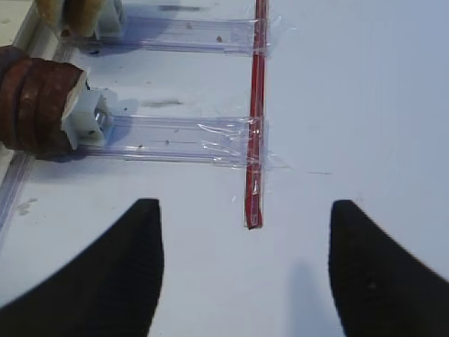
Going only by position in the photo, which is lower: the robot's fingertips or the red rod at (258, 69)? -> In the photo, the robot's fingertips appear lower than the red rod at (258, 69).
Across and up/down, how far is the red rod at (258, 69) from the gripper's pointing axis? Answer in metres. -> It's 0.011 metres to the right and 0.027 metres down.
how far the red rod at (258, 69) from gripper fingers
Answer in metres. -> Estimated at 0.248 metres.
